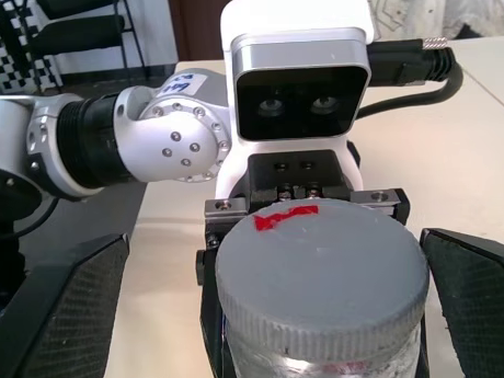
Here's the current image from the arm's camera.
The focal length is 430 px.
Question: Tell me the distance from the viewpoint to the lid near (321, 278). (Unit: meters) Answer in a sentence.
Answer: The lid near (321, 278) appears at a camera distance of 0.089 meters.

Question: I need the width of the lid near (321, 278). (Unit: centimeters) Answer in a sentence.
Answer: The breadth of the lid near (321, 278) is about 4.4 centimeters.

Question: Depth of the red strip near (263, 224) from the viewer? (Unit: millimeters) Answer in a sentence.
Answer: The estimated depth of the red strip near (263, 224) from the camera is 105 millimeters.

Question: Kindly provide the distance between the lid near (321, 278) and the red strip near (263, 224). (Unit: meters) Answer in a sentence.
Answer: The real-world distance between the lid near (321, 278) and the red strip near (263, 224) is approximately 0.022 meters.

